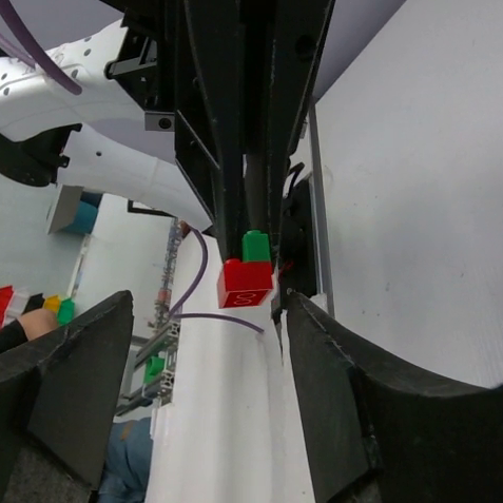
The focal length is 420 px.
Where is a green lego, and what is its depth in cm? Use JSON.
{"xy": [255, 242], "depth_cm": 14.1}
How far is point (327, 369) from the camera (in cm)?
8.5
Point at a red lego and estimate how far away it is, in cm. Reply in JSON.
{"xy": [244, 282], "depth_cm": 13.6}
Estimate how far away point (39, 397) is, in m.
0.074
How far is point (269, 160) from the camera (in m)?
0.145
